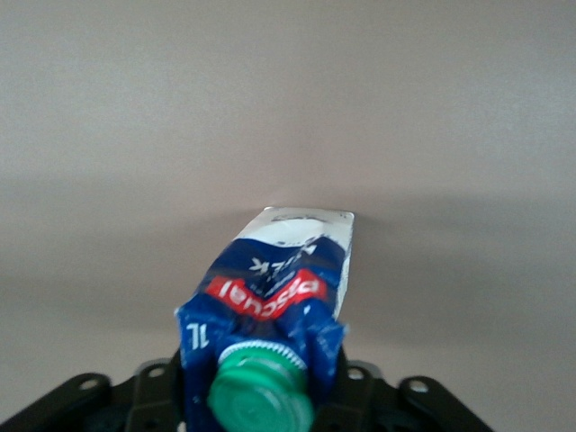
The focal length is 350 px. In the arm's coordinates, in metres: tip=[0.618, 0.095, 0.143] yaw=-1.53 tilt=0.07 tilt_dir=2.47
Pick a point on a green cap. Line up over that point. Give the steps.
Green cap: pixel (262, 391)
Spot straight below the gripper: (284, 257)
Gap right in the image ≈ 0.005 m (measured parallel to the ground, though from here the point appears left of the landing spot)
Gap up in the image ≈ 0.020 m (measured parallel to the ground, though from here the point appears below the landing spot)
Image right, in the arm's axes = (cos(yaw), sin(yaw)) = (cos(-1.53), sin(-1.53)) = (0.041, -0.999)
Image up, in the arm's axes = (-sin(yaw), cos(yaw)) = (0.999, 0.041)
Move = gap right * image right + gap up * image up = 0.005 * (0.041, -0.999) + 0.020 * (0.999, 0.041) = (0.020, -0.004) m
Target = tip + move = (0.618, 0.095) + (0.020, -0.004) = (0.638, 0.091) m
Distance to move = sqrt(0.020^2 + (-0.004)^2) = 0.02040 m
Lined up before moving (within 0.02 m)? 0.02040 >= 0.02, so no
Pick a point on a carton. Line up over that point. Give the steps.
Carton: pixel (279, 288)
Spot straight below the gripper: (284, 257)
Gap right in the image ≈ 0.009 m
Gap up in the image ≈ 0.039 m (measured parallel to the ground, though from here the point appears below the landing spot)
Image right, in the arm's axes = (cos(yaw), sin(yaw)) = (cos(-1.53), sin(-1.53)) = (0.041, -0.999)
Image up, in the arm's axes = (-sin(yaw), cos(yaw)) = (0.999, 0.041)
Move = gap right * image right + gap up * image up = 0.009 * (0.041, -0.999) + 0.039 * (0.999, 0.041) = (0.039, -0.007) m
Target = tip + move = (0.618, 0.095) + (0.039, -0.007) = (0.657, 0.088) m
Distance to move = sqrt(0.039^2 + (-0.007)^2) = 0.040 m
Lined up before moving (within 0.02 m)? 0.040 >= 0.02, so no
